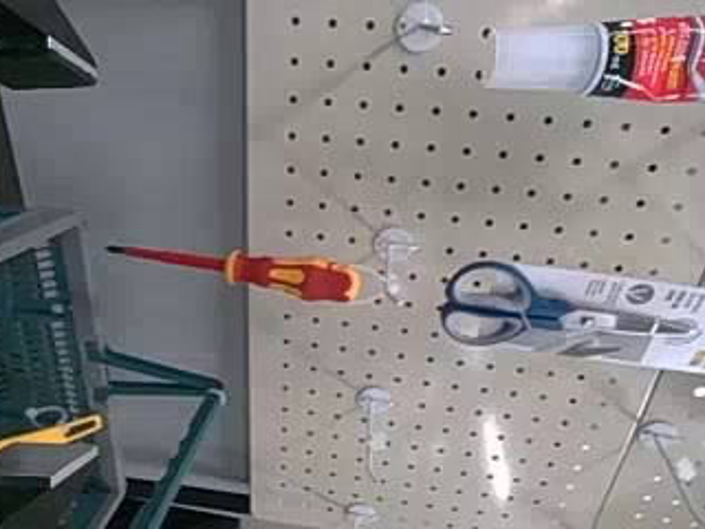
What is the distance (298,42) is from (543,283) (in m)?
0.258

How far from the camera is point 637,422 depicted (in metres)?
0.482

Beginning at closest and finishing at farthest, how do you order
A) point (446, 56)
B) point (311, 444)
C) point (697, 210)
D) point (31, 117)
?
point (446, 56), point (697, 210), point (31, 117), point (311, 444)

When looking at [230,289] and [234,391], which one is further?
[234,391]

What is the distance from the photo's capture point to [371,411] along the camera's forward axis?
48.6 cm

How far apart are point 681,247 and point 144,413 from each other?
0.604 metres

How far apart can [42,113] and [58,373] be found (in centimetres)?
24.9

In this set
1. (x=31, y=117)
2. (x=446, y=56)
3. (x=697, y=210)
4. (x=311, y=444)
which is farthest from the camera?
(x=311, y=444)

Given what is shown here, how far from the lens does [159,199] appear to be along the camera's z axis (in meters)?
0.470

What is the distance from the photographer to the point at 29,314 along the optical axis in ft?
1.293

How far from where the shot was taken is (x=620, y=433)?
489 mm

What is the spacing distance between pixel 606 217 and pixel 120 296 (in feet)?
1.611

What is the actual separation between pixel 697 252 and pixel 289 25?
0.380 m

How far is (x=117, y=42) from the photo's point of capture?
1.355ft

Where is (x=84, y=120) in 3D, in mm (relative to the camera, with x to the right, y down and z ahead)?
(-257, -139, 445)

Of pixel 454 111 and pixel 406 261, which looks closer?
pixel 454 111

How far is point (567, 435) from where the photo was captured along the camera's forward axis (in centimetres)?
49.5

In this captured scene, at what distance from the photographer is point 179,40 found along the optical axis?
40.7 centimetres

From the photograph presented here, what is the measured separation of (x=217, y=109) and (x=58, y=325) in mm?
235

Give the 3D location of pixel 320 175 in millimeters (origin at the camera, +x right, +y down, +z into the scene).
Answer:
(-28, -77, 412)

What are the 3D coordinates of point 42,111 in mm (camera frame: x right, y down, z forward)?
(-298, -148, 446)

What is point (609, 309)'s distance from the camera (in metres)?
0.343

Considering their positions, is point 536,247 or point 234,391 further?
point 234,391
